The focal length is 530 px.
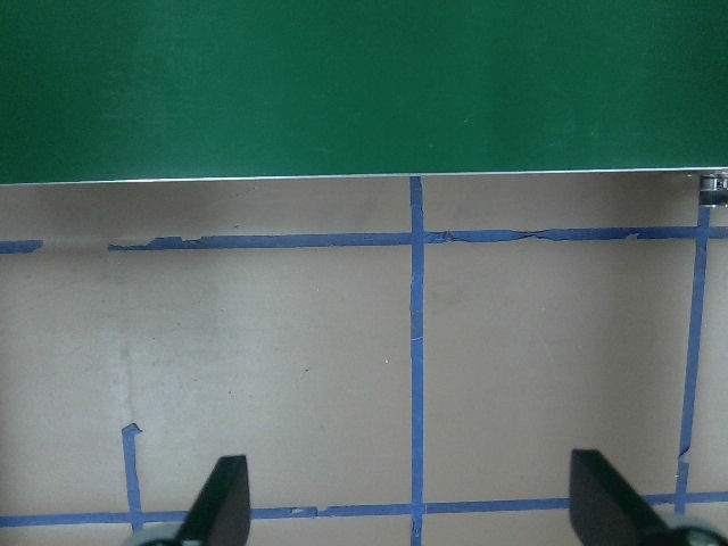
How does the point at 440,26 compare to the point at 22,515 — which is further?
the point at 22,515

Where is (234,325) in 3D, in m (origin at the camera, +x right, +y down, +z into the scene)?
(-0.112, 0.045, 0.442)

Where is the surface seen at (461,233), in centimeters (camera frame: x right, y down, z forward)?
(7.7, -3.2, 43.7)

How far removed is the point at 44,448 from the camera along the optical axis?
453mm

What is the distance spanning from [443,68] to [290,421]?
0.308 m

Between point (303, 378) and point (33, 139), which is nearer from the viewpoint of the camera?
point (33, 139)

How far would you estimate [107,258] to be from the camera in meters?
0.431

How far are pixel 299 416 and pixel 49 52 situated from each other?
32.6 centimetres

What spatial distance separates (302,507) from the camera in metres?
0.468

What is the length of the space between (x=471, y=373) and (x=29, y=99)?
38.6 centimetres

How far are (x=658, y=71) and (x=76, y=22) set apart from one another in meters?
0.385

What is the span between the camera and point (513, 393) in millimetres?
459

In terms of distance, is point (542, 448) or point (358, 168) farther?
point (542, 448)

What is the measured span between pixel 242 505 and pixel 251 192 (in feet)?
1.051

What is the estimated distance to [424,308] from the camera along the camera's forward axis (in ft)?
1.461

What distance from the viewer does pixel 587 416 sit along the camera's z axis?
1.523ft

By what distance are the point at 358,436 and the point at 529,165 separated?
0.267 meters

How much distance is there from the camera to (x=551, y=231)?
0.439m

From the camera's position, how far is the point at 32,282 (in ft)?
1.415

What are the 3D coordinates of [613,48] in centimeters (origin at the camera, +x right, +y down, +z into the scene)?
(16.5, -15.1, 35.4)

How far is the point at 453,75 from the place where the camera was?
1.150ft
